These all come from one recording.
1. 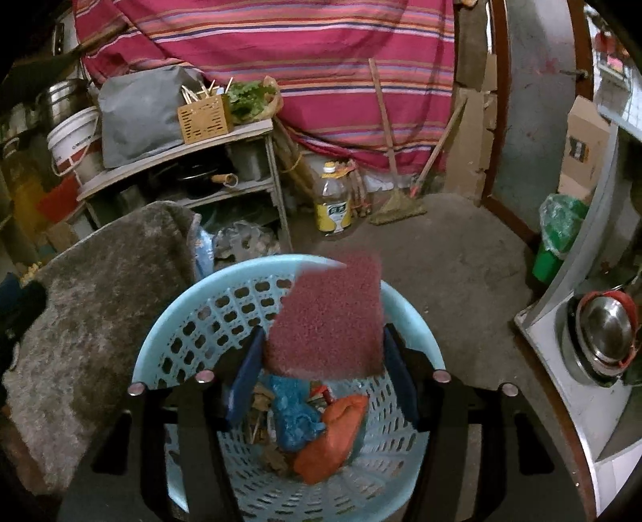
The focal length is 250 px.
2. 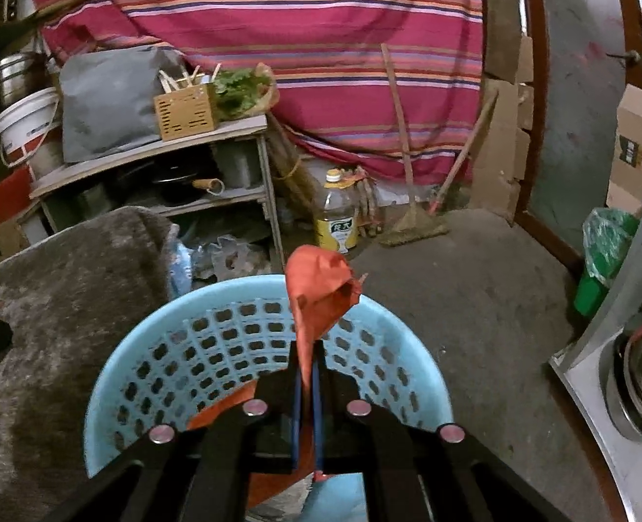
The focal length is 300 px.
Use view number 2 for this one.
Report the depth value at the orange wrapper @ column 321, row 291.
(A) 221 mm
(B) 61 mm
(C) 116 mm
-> C
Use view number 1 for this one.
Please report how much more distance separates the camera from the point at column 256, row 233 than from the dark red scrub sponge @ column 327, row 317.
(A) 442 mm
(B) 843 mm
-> B
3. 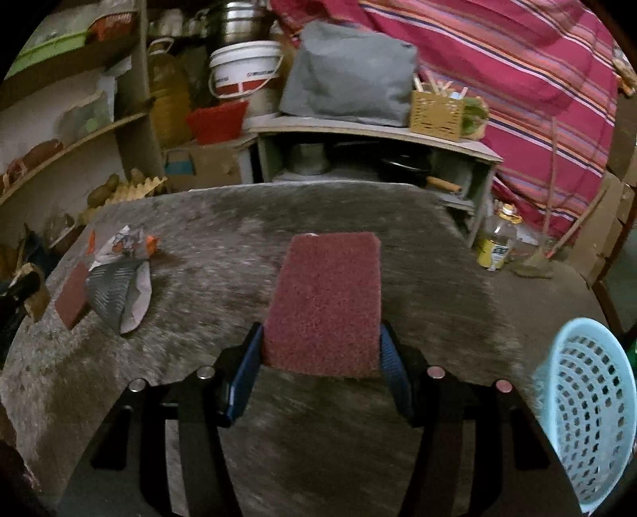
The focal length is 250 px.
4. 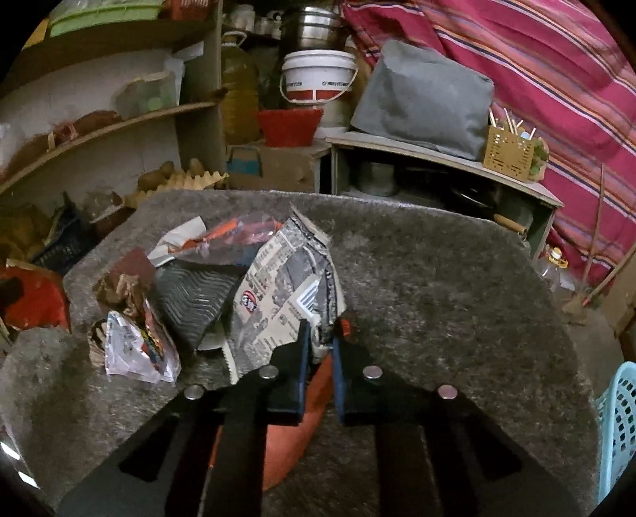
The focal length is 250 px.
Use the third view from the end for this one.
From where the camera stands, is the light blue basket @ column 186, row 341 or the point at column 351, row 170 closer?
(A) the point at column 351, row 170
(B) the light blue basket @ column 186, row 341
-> B
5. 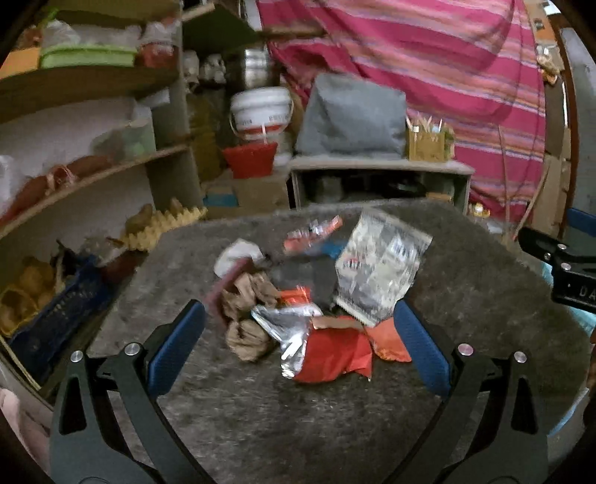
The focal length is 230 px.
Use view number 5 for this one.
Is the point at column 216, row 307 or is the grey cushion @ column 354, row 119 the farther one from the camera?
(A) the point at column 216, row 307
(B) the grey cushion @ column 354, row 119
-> B
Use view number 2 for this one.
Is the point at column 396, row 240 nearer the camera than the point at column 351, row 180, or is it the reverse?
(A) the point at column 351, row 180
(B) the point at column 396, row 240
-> A
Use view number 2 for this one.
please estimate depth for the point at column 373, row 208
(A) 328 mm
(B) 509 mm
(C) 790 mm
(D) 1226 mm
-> D
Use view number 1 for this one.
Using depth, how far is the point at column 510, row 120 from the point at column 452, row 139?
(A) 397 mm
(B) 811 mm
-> A
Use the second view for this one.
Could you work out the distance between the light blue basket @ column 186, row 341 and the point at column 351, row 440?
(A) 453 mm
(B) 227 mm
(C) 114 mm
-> B
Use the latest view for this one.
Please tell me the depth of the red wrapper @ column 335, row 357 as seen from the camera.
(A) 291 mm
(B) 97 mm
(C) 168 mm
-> C
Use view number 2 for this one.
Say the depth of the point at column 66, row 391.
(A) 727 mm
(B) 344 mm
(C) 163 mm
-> C
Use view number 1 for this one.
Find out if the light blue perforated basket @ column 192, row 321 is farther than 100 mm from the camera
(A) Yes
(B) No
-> A
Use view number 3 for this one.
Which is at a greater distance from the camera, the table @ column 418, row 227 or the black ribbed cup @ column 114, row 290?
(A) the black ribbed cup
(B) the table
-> B
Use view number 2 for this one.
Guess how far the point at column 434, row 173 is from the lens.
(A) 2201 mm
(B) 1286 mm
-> B
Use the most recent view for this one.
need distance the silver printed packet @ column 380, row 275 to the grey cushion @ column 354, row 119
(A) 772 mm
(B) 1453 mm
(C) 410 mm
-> A
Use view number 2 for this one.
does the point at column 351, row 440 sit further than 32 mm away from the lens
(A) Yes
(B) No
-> A
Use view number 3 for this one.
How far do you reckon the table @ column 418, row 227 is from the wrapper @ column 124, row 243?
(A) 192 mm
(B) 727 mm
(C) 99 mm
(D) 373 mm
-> D
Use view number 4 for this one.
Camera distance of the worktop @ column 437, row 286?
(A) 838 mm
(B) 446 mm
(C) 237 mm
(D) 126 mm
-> C
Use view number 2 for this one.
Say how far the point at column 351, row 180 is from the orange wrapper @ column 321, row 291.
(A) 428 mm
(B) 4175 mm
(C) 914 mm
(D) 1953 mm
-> C
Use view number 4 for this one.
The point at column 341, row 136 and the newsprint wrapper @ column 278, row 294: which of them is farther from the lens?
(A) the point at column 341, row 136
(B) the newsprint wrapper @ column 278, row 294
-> A
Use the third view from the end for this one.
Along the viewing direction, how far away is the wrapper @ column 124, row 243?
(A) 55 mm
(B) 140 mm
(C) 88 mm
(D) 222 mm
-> D
